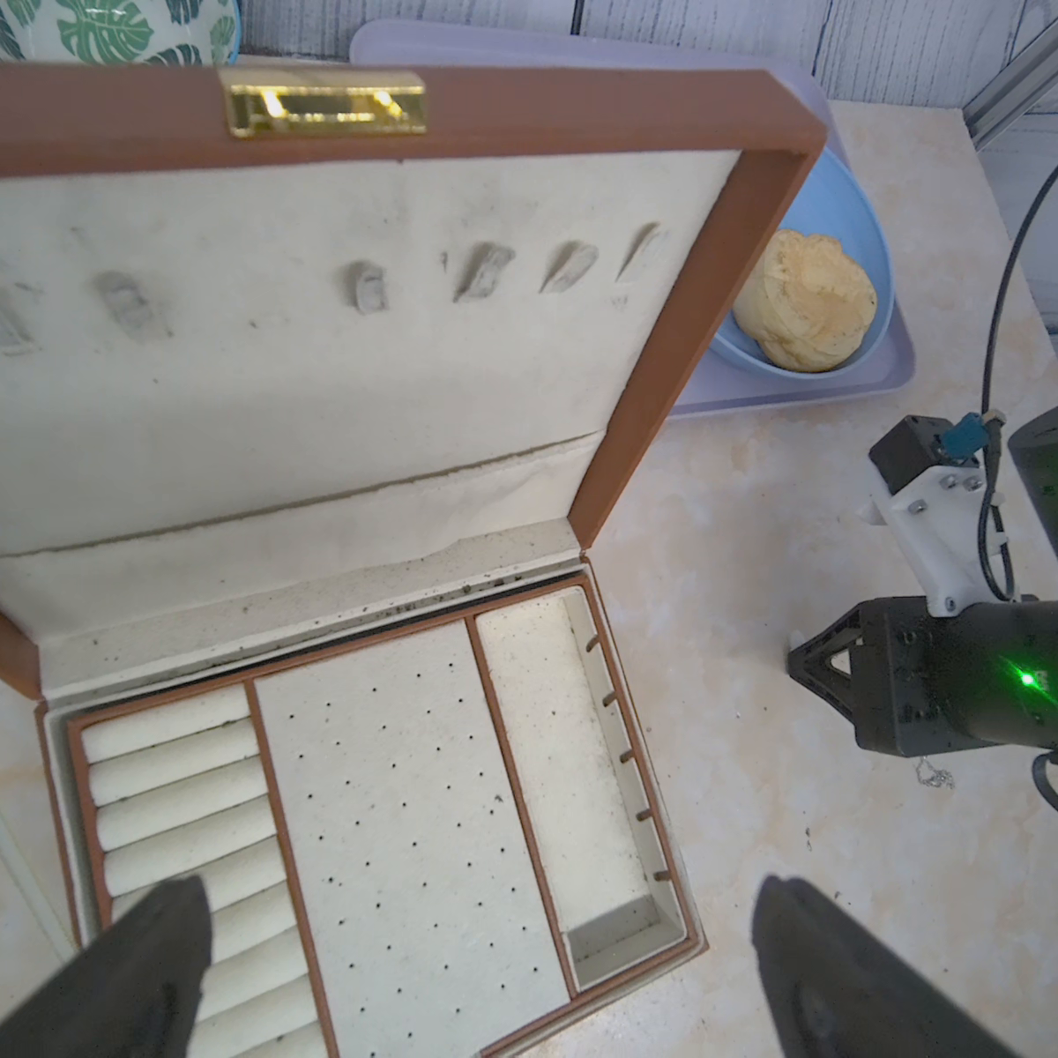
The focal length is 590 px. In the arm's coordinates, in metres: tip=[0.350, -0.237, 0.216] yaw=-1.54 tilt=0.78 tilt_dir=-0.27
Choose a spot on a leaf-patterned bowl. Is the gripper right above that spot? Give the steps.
Leaf-patterned bowl: at (189, 46)
Going straight down, the gripper lands at: (359, 803)
Error right in the picture ~ -0.106 m
Error up in the picture ~ 0.367 m
Picture right, in the arm's axes = (cos(yaw), sin(yaw)) = (cos(-1.54), sin(-1.54)) = (0.031, -1.000)
Picture up, in the arm's axes = (-sin(yaw), cos(yaw)) = (1.000, 0.031)
Move = error right * picture right + error up * picture up = -0.106 * (0.031, -1.000) + 0.367 * (1.000, 0.031) = (0.364, 0.117) m
New position = tip + move = (0.350, -0.237) + (0.364, 0.117) = (0.714, -0.120) m
Length of the move = sqrt(0.364**2 + 0.117**2) = 0.382 m
Lined up (within 0.02 m)? 0.382 >= 0.02, so no
